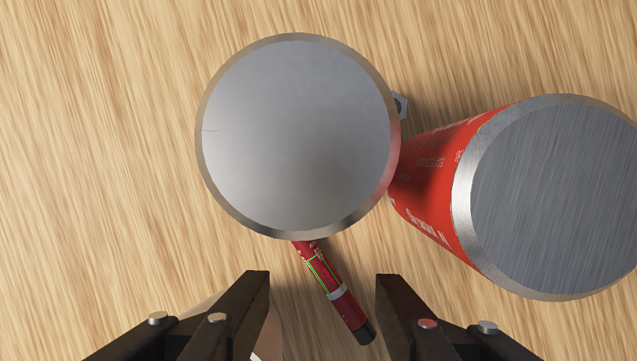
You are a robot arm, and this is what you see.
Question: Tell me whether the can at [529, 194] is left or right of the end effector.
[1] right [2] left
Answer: 1

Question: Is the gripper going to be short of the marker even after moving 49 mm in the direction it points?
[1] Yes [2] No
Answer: 1

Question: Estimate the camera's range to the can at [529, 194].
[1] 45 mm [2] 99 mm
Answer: 2

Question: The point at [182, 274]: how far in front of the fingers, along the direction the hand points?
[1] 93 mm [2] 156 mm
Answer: 1

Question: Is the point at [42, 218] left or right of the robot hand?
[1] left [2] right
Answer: 1

